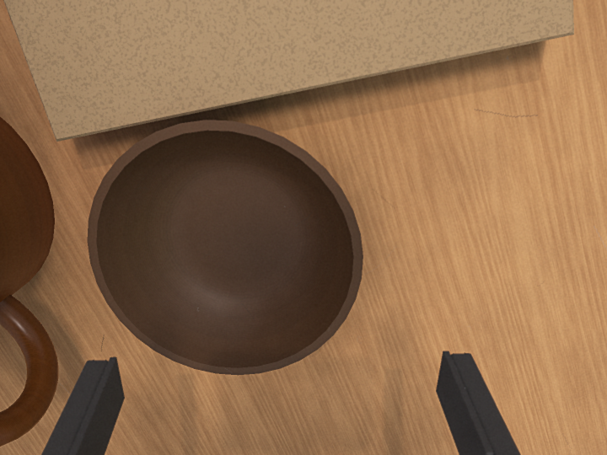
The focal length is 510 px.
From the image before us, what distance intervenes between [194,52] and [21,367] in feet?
0.52

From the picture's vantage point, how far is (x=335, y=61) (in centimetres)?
14.4

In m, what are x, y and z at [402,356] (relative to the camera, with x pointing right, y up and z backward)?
(0.039, -0.051, -0.201)

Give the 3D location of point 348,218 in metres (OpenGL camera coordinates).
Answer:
(0.014, 0.003, -0.155)

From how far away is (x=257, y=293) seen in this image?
0.19 m

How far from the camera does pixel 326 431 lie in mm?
217

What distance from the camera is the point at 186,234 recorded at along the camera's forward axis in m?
0.18

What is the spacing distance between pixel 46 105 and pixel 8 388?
0.14 m

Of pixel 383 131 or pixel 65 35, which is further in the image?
pixel 383 131

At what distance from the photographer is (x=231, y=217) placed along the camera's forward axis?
0.593ft

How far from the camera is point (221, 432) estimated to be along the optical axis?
221 millimetres

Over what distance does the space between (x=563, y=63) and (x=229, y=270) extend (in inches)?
5.11

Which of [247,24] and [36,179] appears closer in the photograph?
[247,24]

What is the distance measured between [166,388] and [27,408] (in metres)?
0.06

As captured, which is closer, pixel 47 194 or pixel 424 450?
pixel 47 194

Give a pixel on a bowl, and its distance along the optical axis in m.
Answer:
(225, 247), 0.185 m

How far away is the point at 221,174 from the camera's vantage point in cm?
17.5

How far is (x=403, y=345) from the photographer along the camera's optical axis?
199 millimetres
